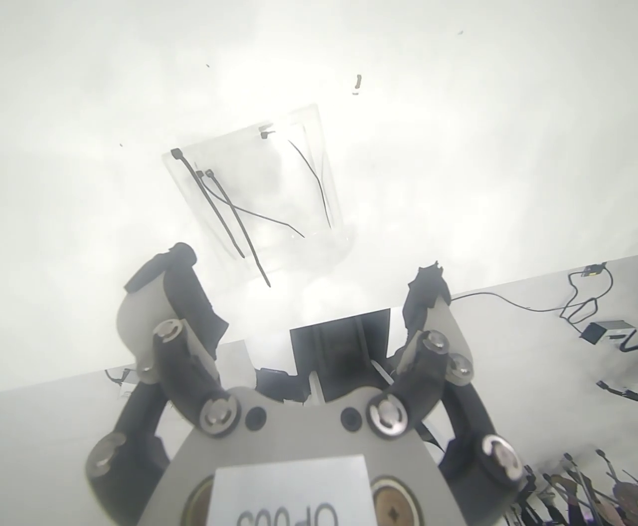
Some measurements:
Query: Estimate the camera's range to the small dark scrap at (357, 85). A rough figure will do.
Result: 0.16m
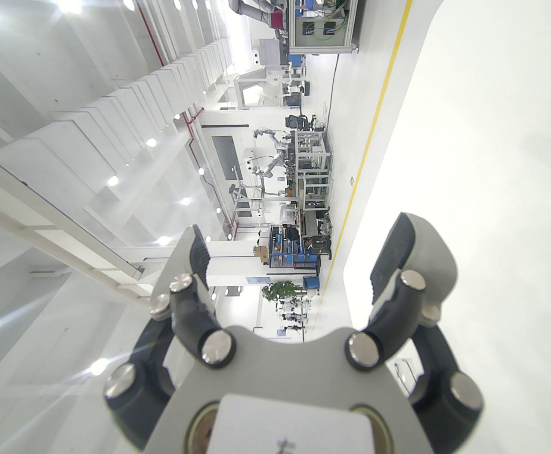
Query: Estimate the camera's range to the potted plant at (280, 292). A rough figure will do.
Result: 6.25m
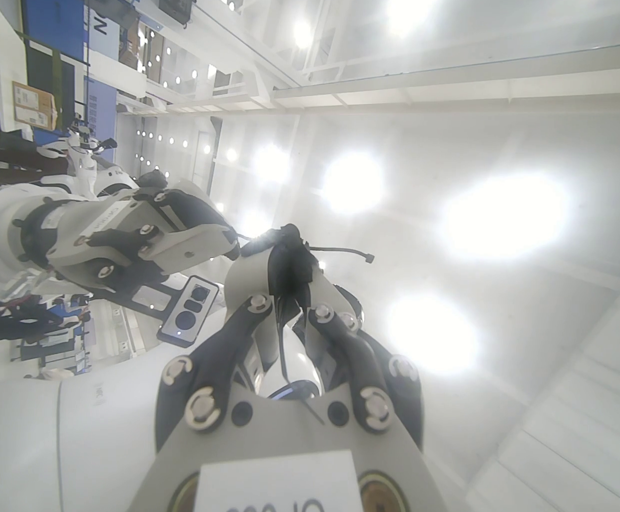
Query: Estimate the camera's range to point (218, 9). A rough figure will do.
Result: 2.26m
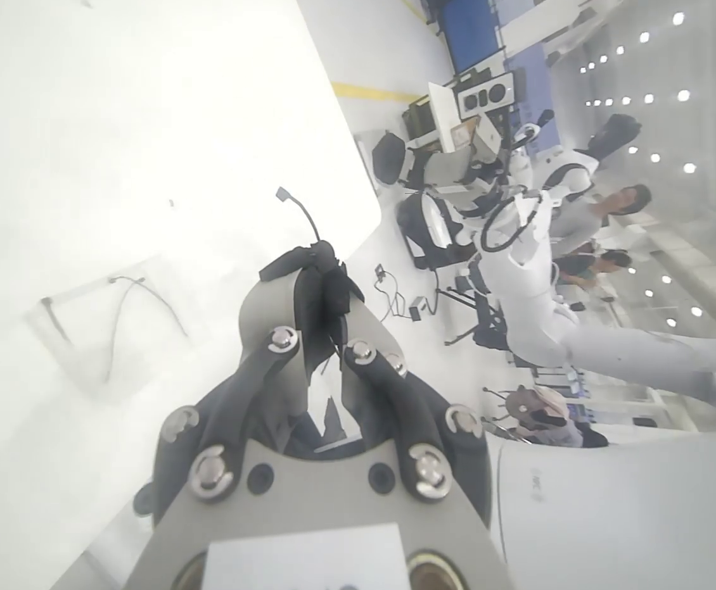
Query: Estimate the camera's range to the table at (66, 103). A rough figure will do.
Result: 0.22m
